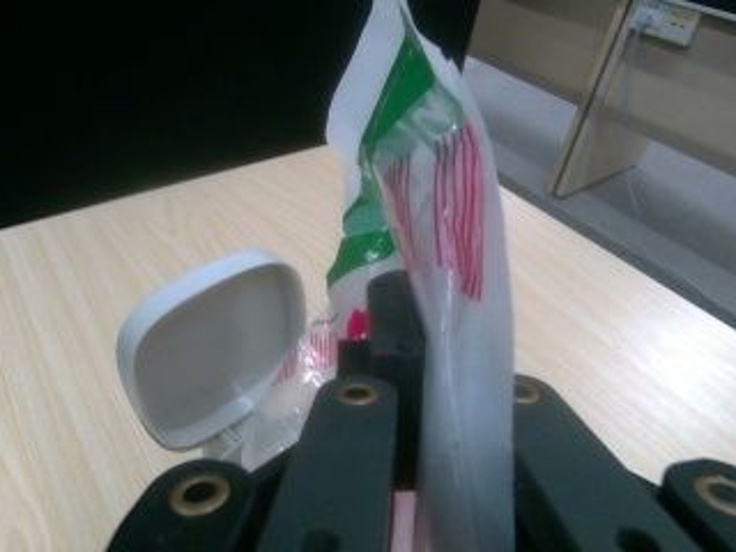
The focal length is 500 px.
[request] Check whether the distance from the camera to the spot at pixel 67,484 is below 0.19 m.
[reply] No.
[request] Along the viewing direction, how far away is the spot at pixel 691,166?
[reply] Its depth is about 2.226 m.
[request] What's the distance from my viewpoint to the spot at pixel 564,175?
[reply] Somewhere near 1.813 m.
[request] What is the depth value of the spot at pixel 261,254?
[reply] I'd estimate 0.184 m.
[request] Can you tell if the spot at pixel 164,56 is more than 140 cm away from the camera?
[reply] No.
